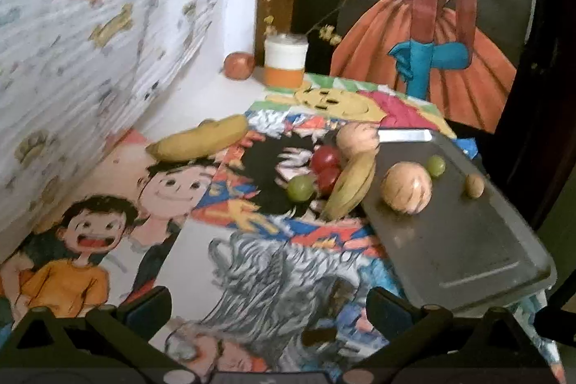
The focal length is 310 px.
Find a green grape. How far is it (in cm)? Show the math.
Pixel: (301, 188)
Edges: (286, 192), (315, 186)
Size in the image = √((315 − 286)² + (192 − 186)²) = 30 px
Actual size ≈ 2.9 cm
Depth = focal length × actual size ÷ size in the image = 310 × 2.9 ÷ 30 = 30.0 cm
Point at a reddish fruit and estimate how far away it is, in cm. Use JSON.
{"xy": [239, 65], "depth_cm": 56.2}
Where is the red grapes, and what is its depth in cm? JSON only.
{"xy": [323, 164], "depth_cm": 32.2}
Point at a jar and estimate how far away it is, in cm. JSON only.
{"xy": [286, 60], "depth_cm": 51.9}
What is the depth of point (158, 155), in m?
0.33
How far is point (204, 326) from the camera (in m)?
0.18
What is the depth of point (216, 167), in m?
0.33
